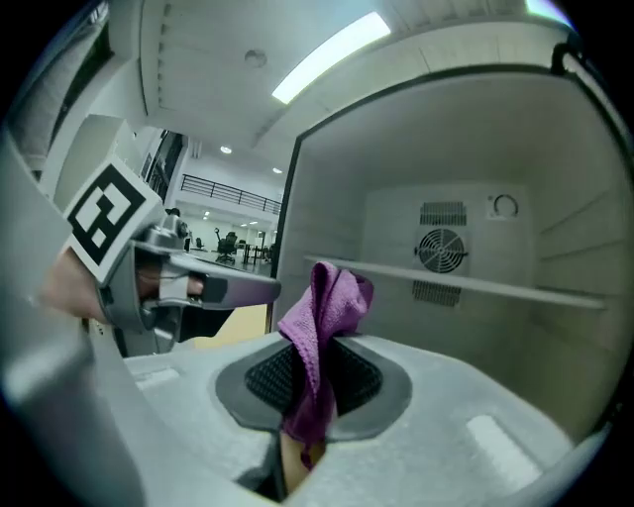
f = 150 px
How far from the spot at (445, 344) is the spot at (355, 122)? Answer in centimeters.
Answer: 38.5 cm
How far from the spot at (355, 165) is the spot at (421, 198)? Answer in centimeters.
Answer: 15.2 cm
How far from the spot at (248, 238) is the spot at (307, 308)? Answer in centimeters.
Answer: 428.8 cm
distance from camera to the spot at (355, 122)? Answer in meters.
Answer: 0.158 m
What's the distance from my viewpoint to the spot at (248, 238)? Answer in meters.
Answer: 3.894 m
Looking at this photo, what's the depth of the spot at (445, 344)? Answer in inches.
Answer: 7.8 in
